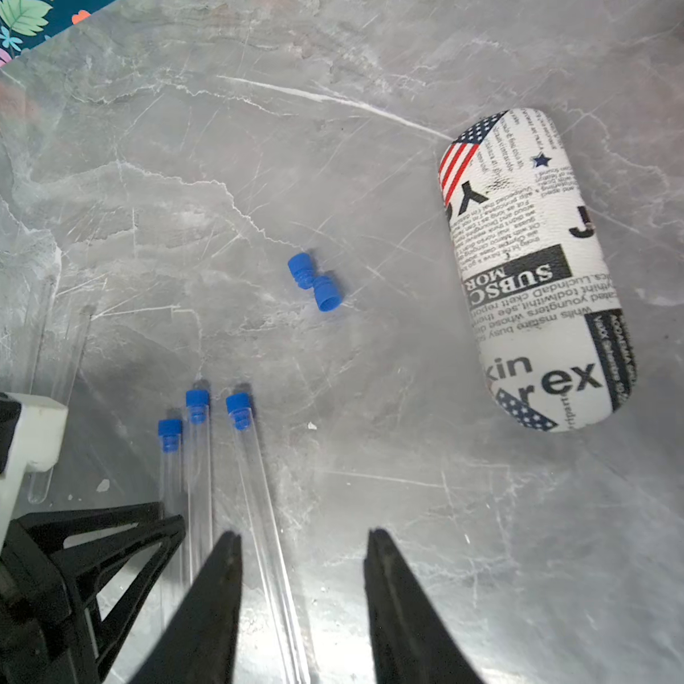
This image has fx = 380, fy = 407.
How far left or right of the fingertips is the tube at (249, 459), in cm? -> Around 2.8 cm left.
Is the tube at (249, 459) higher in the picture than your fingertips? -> Yes.
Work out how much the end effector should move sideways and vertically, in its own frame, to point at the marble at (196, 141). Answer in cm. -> It's 8.9 cm left and 7.9 cm up in the gripper's frame.
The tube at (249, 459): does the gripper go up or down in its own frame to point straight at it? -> In the gripper frame, the vertical direction toward the tube at (249, 459) is down.
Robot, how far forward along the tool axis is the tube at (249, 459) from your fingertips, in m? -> About 0.124 m, forward only.
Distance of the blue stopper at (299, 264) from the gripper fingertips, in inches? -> I'd put it at 7.3 in.
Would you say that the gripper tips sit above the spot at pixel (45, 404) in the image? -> No.
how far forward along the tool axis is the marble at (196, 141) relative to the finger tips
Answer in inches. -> Approx. 12.6 in.
